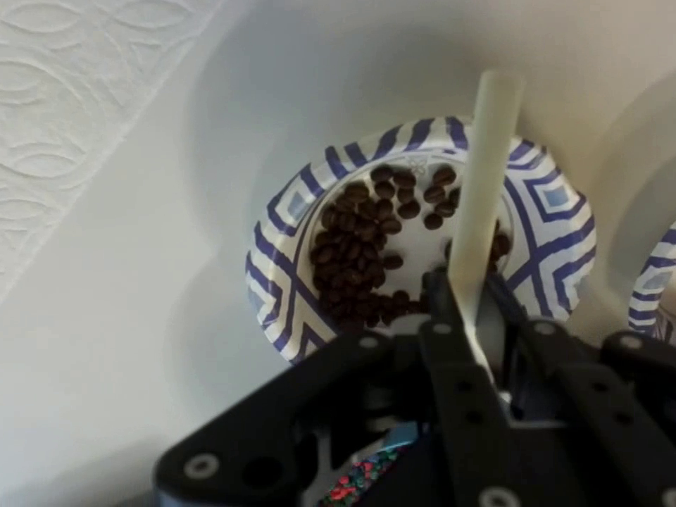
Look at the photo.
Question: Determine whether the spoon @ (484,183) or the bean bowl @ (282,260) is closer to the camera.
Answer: spoon

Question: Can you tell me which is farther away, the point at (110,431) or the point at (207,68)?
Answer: point at (110,431)

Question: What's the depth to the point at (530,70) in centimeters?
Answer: 20

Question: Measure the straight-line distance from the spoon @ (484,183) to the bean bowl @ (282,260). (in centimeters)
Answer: 10

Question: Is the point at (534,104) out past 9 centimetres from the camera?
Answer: yes

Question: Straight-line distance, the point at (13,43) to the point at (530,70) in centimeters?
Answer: 19

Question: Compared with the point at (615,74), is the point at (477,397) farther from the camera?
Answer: no

